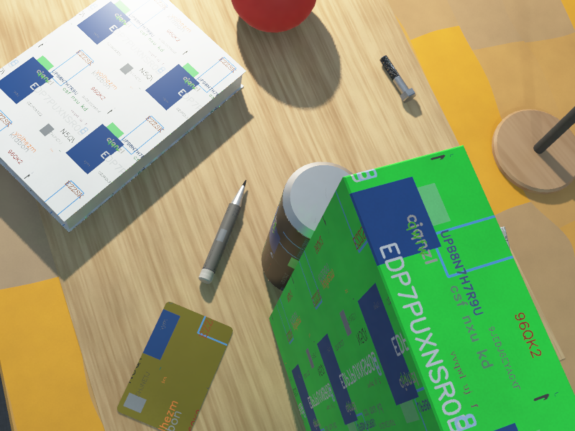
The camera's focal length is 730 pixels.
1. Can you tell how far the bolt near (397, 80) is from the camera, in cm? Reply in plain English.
That's 62.7 centimetres.
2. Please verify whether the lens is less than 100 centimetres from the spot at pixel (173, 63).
yep
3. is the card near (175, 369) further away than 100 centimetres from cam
nope
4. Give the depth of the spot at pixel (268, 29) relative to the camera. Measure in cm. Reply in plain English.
That's 60.9 centimetres.
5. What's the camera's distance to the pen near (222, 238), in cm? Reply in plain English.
That's 55.5 centimetres.
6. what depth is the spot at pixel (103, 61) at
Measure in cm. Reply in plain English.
Estimated at 57.7 centimetres.
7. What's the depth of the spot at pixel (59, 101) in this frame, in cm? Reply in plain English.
Roughly 56.0 centimetres from the viewpoint.
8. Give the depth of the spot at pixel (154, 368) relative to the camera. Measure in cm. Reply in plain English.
52.3 centimetres, roughly.
